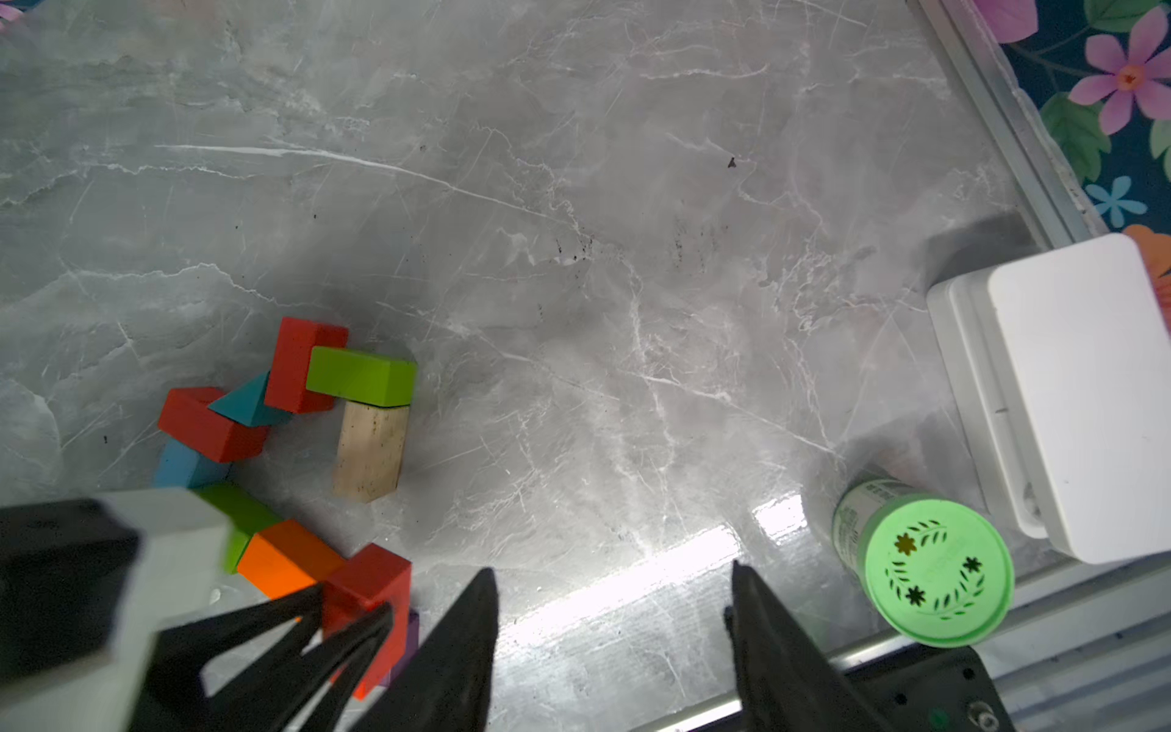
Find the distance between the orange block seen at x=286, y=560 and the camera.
Around 285 millimetres

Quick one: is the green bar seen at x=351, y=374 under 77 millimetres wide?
Yes

